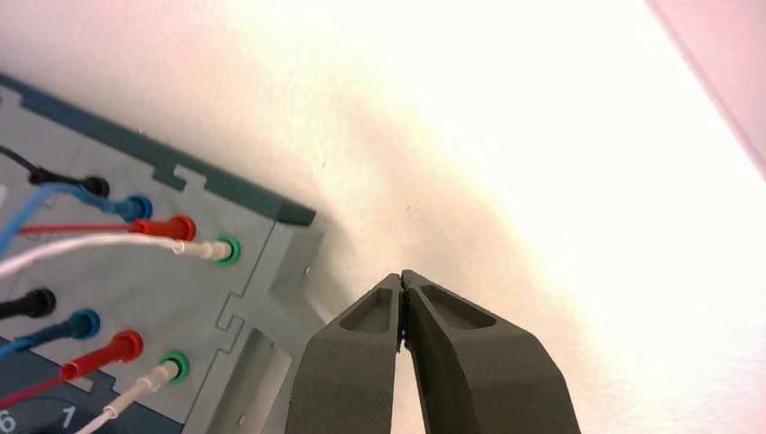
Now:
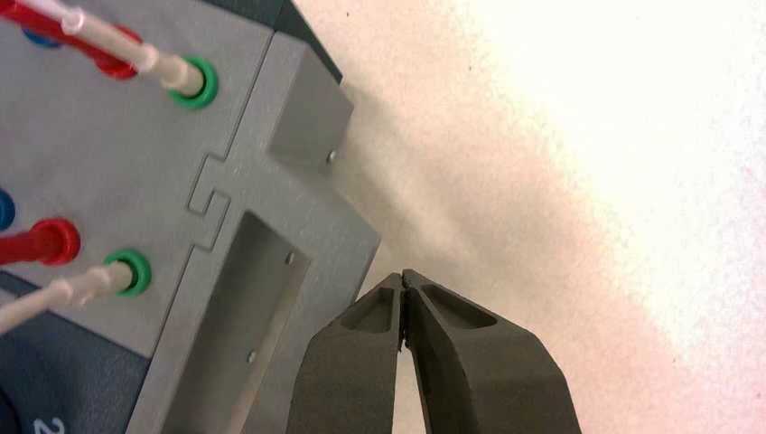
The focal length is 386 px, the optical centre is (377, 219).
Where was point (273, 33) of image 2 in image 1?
[275, 222]
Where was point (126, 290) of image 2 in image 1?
[173, 379]
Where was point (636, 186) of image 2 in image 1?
[522, 294]
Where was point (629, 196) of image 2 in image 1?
[517, 301]
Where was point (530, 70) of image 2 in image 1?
[449, 211]
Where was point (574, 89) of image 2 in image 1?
[478, 226]
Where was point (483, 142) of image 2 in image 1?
[416, 260]
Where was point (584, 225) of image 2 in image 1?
hidden
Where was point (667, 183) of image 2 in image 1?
[542, 293]
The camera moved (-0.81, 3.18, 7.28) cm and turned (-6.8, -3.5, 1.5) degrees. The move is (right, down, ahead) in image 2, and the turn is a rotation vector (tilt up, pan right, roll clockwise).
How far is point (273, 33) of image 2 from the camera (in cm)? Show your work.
In image 1: (275, 222)
Lens distortion: small
Corrected for the turn = (275, 222) rotated by (6.8, 3.5, -1.5) degrees = (299, 179)
Disparity in y = 179 − 33 = 146 px
Pixels from centre = 179 − 219 = -40 px
Depth = (focal length × move down − pixels from centre × move ahead) / disparity = (386 × 3.18 − (-40) × 7.28) / 146 = (1227.48 − (-291.2)) / 146 = 1518.68 / 146 = 10.4 cm
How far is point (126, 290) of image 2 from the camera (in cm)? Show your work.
In image 1: (173, 379)
Lens distortion: small
Corrected for the turn = (173, 379) rotated by (6.8, 3.5, -1.5) degrees = (213, 328)
Disparity in x = 213 − 126 = 87 px
Pixels from centre = 213 − 377 = -164 px
Depth = (focal length × move right − pixels from centre × move ahead) / disparity = (386 × (-0.81) − (-164) × 7.28) / 87 = (-312.66 − (-1193.92)) / 87 = 881.26 / 87 = 10.1 cm
